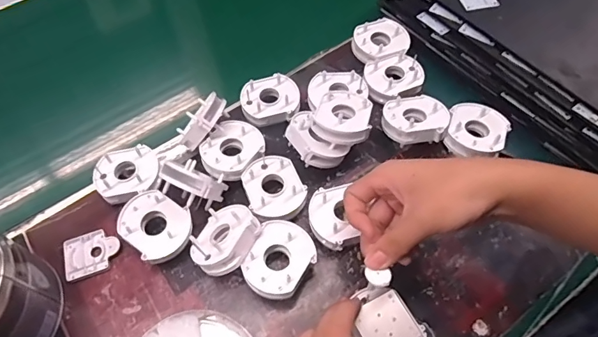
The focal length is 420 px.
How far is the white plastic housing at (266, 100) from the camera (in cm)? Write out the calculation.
Endpoints: (239, 100), (300, 100)
Actual size ~ 7.3 cm
Size in the image = 300 - 239 = 61 px
Distance = focal length * actual size / size in the image = 420 * 7.3 / 61 = 50.3 cm
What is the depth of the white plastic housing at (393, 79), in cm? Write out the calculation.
Endpoints: (367, 86), (423, 69)
Actual size ~ 7.2 cm
Size in the image = sqrt((423 - 367)**2 + (86 - 69)**2) = 59 px
Distance = focal length * actual size / size in the image = 420 * 7.2 / 59 = 51.3 cm
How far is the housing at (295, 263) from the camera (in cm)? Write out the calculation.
Endpoints: (298, 225), (260, 296)
Actual size ~ 7.8 cm
Size in the image = sqrt((298 - 260)**2 + (296 - 225)**2) = 81 px
Distance = focal length * actual size / size in the image = 420 * 7.8 / 81 = 40.4 cm
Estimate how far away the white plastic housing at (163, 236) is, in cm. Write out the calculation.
Endpoints: (131, 198), (181, 251)
Actual size ~ 7.6 cm
Size in the image = sqrt((181 - 131)**2 + (251 - 198)**2) = 73 px
Distance = focal length * actual size / size in the image = 420 * 7.6 / 73 = 43.7 cm
